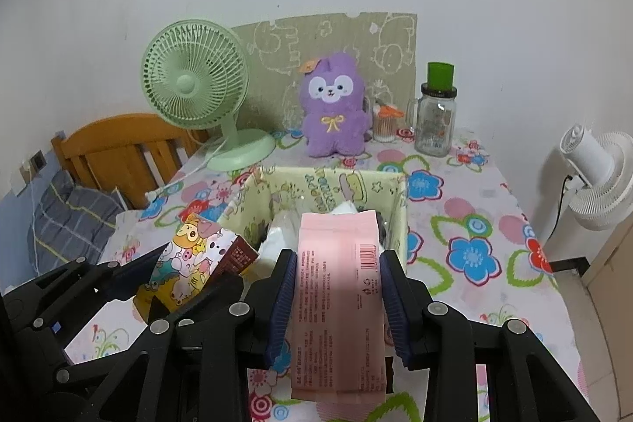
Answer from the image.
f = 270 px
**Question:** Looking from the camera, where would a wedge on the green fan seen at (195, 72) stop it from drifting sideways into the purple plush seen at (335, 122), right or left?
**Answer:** right

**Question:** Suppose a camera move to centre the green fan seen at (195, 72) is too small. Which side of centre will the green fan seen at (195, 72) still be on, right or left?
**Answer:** left

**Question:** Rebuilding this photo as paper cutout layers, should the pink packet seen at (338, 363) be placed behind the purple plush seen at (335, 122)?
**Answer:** no

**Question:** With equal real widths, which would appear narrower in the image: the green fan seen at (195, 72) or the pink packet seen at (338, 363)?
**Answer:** the green fan

